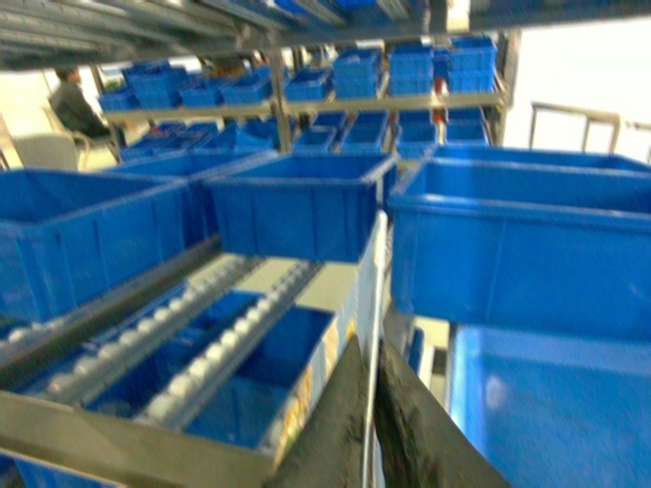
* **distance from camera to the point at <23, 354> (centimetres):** 52.8
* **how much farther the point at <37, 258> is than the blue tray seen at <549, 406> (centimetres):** 14.9
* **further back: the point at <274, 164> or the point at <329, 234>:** point at <274, 164>
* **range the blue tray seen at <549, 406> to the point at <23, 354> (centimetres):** 63.9
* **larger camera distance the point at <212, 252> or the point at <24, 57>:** point at <24, 57>
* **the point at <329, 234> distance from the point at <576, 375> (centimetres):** 46.1
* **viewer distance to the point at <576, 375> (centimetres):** 46.0
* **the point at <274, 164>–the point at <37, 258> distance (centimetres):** 62.7
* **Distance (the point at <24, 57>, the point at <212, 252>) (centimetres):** 103.3
